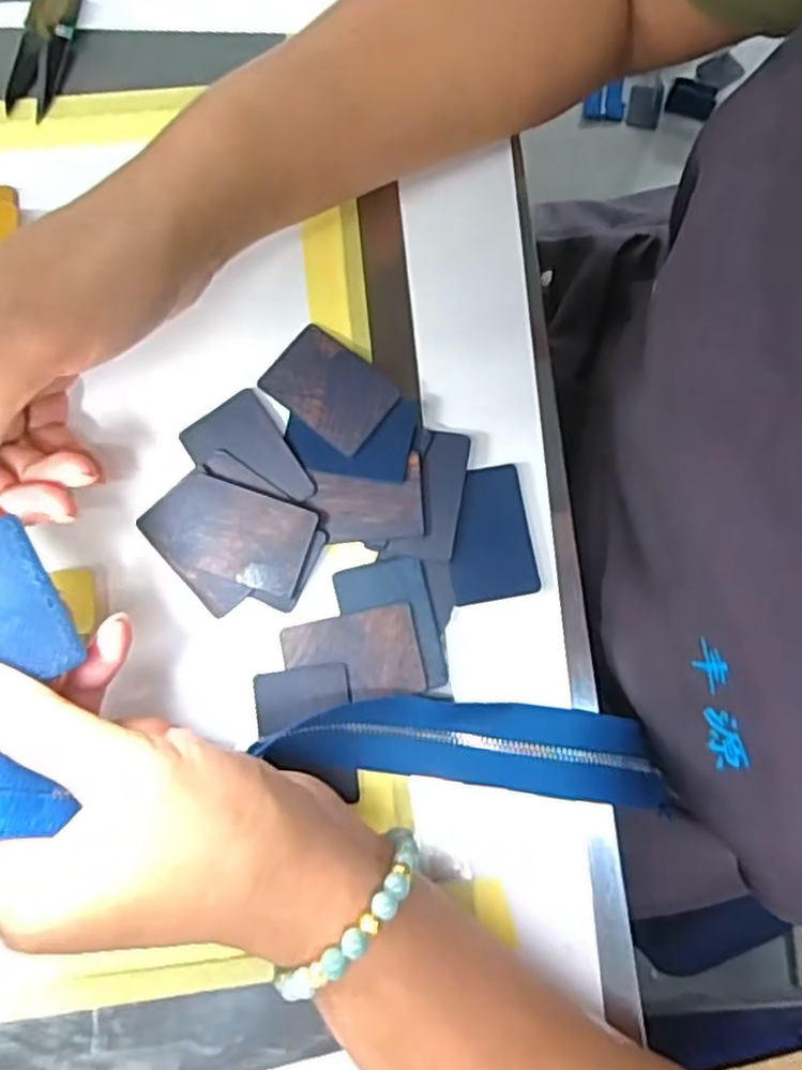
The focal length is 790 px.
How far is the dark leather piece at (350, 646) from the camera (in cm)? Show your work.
Endpoints: (284, 665), (417, 637)
True size ≈ 5.2 cm
Size in the image = √((417 − 284)² + (665 − 637)²) = 136 px
Depth = focal length × true size ÷ size in the image = 790 × 5.2 ÷ 136 = 30.2 cm
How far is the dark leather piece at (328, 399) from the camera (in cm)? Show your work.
Endpoints: (284, 351), (377, 427)
True size ≈ 4.9 cm
Size in the image = √((377 − 284)² + (427 − 351)²) = 120 px
Depth = focal length × true size ÷ size in the image = 790 × 4.9 ÷ 120 = 32.3 cm
